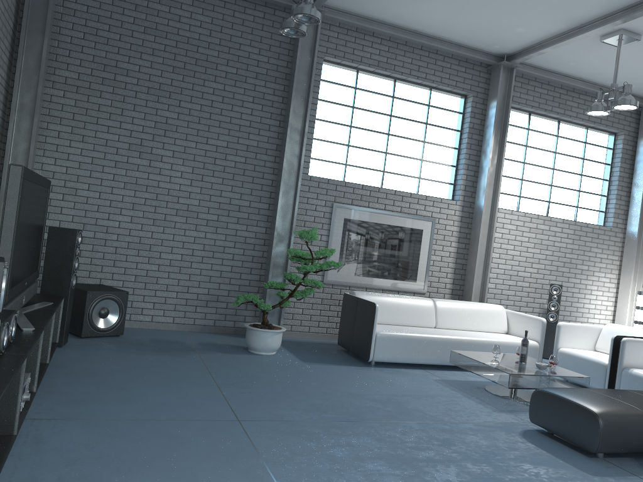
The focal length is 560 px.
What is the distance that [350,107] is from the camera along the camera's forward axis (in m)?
7.21

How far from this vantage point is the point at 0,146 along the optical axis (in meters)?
5.60

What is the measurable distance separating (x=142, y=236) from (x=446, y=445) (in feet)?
13.3

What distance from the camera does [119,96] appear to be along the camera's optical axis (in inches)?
238

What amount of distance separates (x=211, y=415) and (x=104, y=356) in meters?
1.62

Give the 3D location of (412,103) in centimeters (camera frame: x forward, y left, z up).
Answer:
(752, -123, 185)

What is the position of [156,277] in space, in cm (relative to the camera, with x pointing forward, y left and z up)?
(627, 186, -41)

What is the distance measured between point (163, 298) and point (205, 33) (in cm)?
305

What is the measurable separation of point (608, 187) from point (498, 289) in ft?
8.67

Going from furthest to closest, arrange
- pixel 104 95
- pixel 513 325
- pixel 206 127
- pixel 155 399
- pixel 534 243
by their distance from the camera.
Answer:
pixel 534 243, pixel 513 325, pixel 206 127, pixel 104 95, pixel 155 399

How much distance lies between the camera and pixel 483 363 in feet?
16.8

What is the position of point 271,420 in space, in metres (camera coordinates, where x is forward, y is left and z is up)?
(3.67, 0.33, -1.19)

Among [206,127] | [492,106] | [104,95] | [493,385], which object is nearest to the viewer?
[493,385]

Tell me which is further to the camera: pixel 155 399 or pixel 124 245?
pixel 124 245

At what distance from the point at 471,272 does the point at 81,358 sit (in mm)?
4936

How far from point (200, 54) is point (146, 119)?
0.97 meters

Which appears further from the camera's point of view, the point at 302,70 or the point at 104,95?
the point at 302,70

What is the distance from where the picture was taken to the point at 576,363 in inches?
235

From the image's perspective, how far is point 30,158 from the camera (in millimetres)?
5512

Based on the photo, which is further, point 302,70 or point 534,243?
point 534,243

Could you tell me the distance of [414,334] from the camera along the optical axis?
5880mm

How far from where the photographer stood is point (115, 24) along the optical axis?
237 inches

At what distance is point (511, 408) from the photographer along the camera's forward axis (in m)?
4.77
